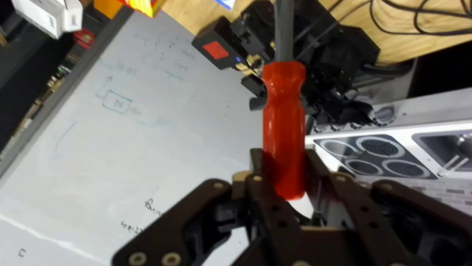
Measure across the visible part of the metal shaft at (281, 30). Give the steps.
True span ≈ 1.1 cm
Edge pixels: (274, 30), (292, 30)
Apparent span = 292 - 274 = 18 px
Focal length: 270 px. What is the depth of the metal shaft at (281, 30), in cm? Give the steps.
Distance from the camera = focal length × true span / apparent span = 270 × 1.1 / 18 = 16.5 cm
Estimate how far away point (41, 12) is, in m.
2.005
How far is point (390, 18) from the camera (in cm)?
46.4
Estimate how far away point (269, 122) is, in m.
0.162
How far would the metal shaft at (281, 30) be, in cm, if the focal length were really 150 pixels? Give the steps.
Distance from the camera = focal length × true span / apparent span = 150 × 1.1 / 18 = 9.2 cm
